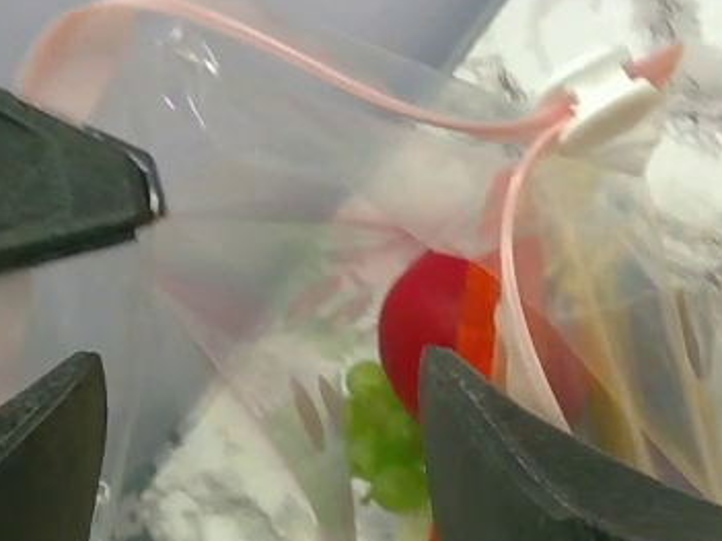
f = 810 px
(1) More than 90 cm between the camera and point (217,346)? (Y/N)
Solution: N.
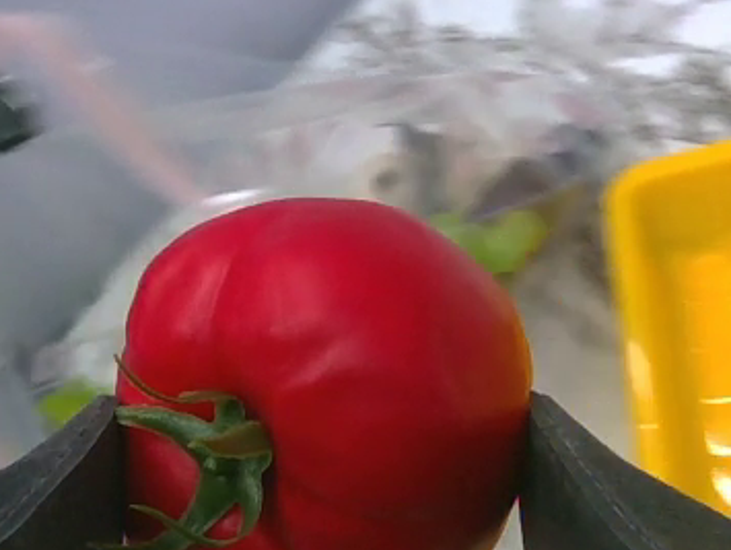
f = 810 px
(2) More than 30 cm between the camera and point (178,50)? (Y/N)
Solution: Y.
